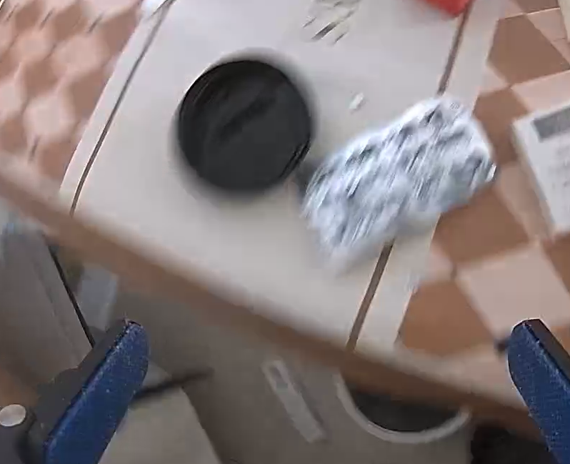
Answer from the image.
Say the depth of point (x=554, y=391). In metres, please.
0.077
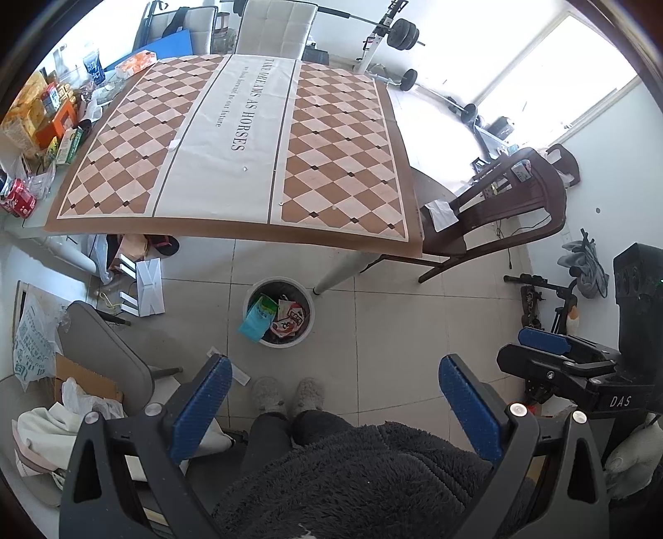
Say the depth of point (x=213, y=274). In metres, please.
1.075
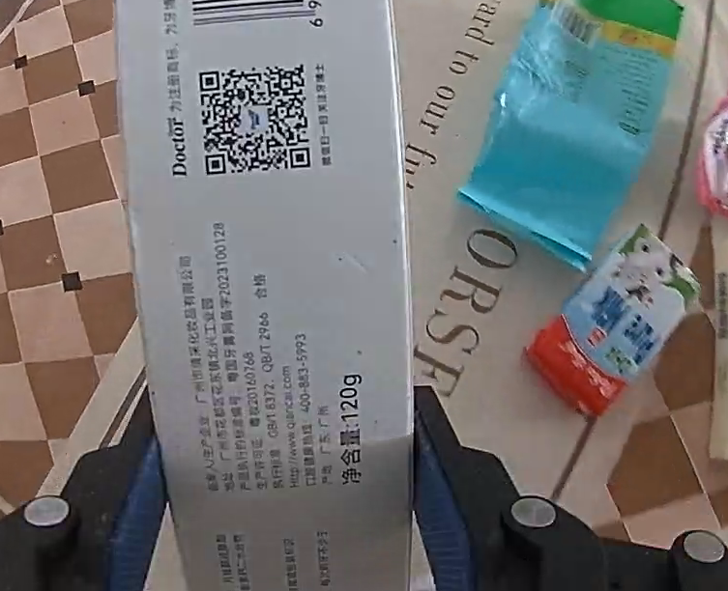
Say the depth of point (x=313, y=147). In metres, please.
0.091
